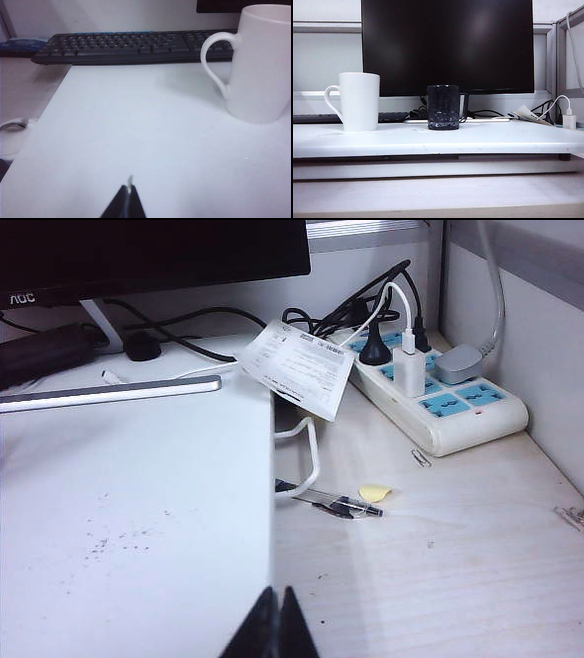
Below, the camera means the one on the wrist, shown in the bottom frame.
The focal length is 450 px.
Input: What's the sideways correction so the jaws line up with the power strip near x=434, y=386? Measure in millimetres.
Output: 116 millimetres to the right.
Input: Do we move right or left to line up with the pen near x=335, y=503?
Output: Right.
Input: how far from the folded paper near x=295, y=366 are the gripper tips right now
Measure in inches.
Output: 14.3 inches.
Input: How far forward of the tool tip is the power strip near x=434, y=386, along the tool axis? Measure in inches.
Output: 13.5 inches.
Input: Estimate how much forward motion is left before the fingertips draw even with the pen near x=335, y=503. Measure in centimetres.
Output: 21.0 centimetres.
